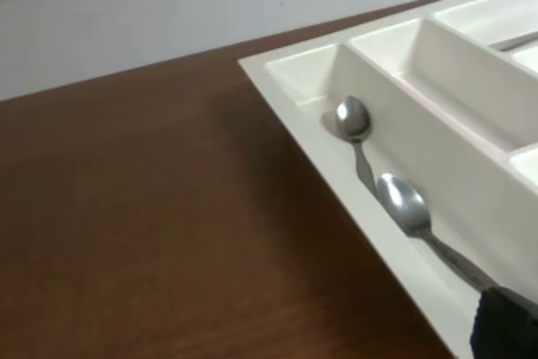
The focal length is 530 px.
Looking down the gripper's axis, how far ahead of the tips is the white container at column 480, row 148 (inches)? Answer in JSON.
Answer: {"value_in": 7.9}
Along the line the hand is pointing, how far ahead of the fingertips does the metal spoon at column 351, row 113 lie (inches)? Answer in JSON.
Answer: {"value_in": 12.5}
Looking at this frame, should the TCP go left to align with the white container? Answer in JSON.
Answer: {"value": false}
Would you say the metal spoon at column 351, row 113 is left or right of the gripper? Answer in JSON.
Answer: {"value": "right"}
